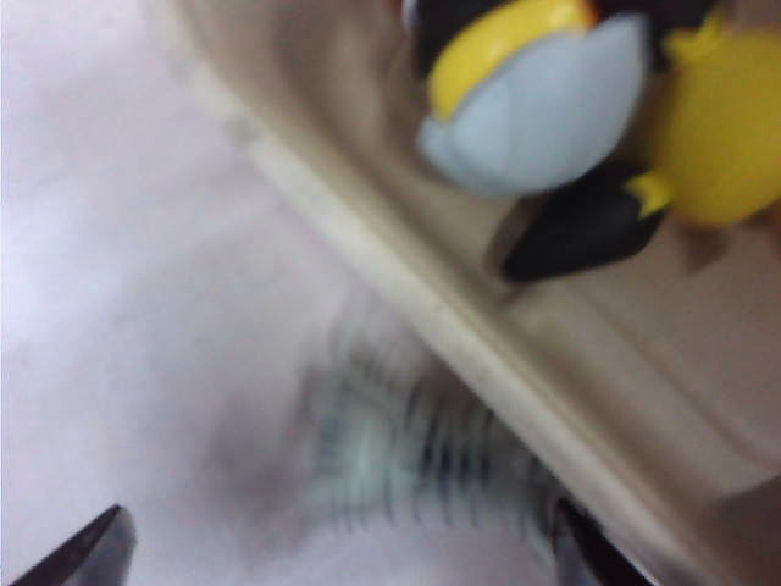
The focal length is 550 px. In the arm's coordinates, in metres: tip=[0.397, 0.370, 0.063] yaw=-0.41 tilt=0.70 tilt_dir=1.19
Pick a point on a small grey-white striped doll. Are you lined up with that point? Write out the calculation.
Small grey-white striped doll: pixel (403, 458)
Where the gripper would land if lowered vertically: (358, 483)
Gap right in the image ≈ 0.009 m
Gap up in the image ≈ 0.006 m
Image right, in the arm's axes = (cos(yaw), sin(yaw)) = (cos(-0.41), sin(-0.41)) = (0.917, -0.399)
Image up, in the arm's axes = (-sin(yaw), cos(yaw)) = (0.399, 0.917)
Move = gap right · image right + gap up · image up = 0.009 · (0.917, -0.399) + 0.006 · (0.399, 0.917) = (0.011, 0.002) m
New position = tip + move = (0.397, 0.370) + (0.011, 0.002) = (0.408, 0.372) m
Length of the move = √(0.011² + 0.002²) = 0.011 m
Lined up (within 0.02 m)? 0.011 < 0.02, so yes
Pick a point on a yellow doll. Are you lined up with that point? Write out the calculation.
Yellow doll: pixel (720, 136)
Where the gripper would land if lowered vertically: (358, 483)
Gap right in the image ≈ 0.060 m
Gap up in the image ≈ 0.062 m
Image right, in the arm's axes = (cos(yaw), sin(yaw)) = (cos(-0.41), sin(-0.41)) = (0.917, -0.399)
Image up, in the arm's axes = (-sin(yaw), cos(yaw)) = (0.399, 0.917)
Move = gap right · image right + gap up · image up = 0.060 · (0.917, -0.399) + 0.062 · (0.399, 0.917) = (0.080, 0.033) m
New position = tip + move = (0.397, 0.370) + (0.080, 0.033) = (0.477, 0.403) m
Length of the move = √(0.080² + 0.033²) = 0.087 m
Lined up (within 0.02 m)? 0.087 ≥ 0.02, so no
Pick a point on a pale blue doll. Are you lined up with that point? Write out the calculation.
Pale blue doll: pixel (537, 110)
Where the gripper would land if lowered vertically: (358, 483)
Gap right in the image ≈ 0.030 m
Gap up in the image ≈ 0.064 m
Image right, in the arm's axes = (cos(yaw), sin(yaw)) = (cos(-0.41), sin(-0.41)) = (0.917, -0.399)
Image up, in the arm's axes = (-sin(yaw), cos(yaw)) = (0.399, 0.917)
Move = gap right · image right + gap up · image up = 0.030 · (0.917, -0.399) + 0.064 · (0.399, 0.917) = (0.053, 0.047) m
New position = tip + move = (0.397, 0.370) + (0.053, 0.047) = (0.450, 0.417) m
Length of the move = √(0.053² + 0.047²) = 0.071 m
Lined up (within 0.02 m)? 0.071 ≥ 0.02, so no
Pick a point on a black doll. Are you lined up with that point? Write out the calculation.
Black doll: pixel (586, 233)
Where the gripper would land if lowered vertically: (358, 483)
Gap right in the image ≈ 0.043 m
Gap up in the image ≈ 0.051 m
Image right, in the arm's axes = (cos(yaw), sin(yaw)) = (cos(-0.41), sin(-0.41)) = (0.917, -0.399)
Image up, in the arm's axes = (-sin(yaw), cos(yaw)) = (0.399, 0.917)
Move = gap right · image right + gap up · image up = 0.043 · (0.917, -0.399) + 0.051 · (0.399, 0.917) = (0.060, 0.030) m
New position = tip + move = (0.397, 0.370) + (0.060, 0.030) = (0.457, 0.400) m
Length of the move = √(0.060² + 0.030²) = 0.067 m
Lined up (within 0.02 m)? 0.067 ≥ 0.02, so no
